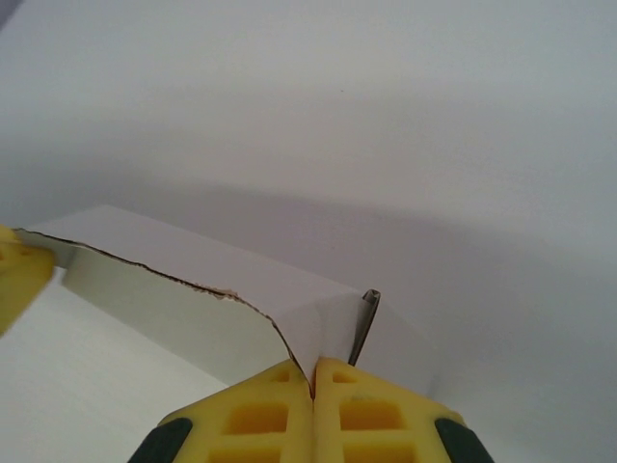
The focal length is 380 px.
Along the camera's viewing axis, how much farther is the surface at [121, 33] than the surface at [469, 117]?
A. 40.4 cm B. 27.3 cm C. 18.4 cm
C

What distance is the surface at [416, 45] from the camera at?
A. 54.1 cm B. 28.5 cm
B

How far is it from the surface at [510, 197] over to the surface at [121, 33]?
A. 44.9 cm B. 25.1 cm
A

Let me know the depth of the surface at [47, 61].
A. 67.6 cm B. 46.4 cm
B

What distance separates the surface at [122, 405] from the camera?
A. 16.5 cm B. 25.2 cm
B

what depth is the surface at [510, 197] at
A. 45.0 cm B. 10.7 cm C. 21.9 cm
C

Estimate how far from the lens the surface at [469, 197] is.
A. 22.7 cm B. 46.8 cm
A

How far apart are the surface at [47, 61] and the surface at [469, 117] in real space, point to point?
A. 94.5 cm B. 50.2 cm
B

